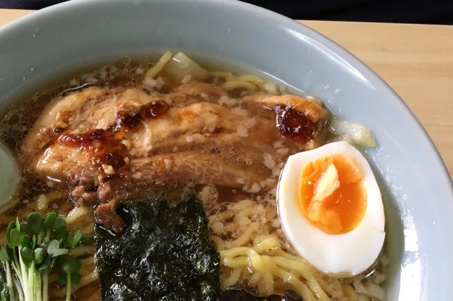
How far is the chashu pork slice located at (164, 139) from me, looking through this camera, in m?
About 0.260m.

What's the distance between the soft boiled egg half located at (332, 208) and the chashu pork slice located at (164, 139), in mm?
Around 65mm.

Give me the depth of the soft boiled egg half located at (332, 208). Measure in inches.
Roughly 9.7in from the viewpoint.

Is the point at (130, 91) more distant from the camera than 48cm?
No

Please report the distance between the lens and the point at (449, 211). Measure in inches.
About 8.5in from the camera.

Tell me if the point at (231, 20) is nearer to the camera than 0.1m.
No

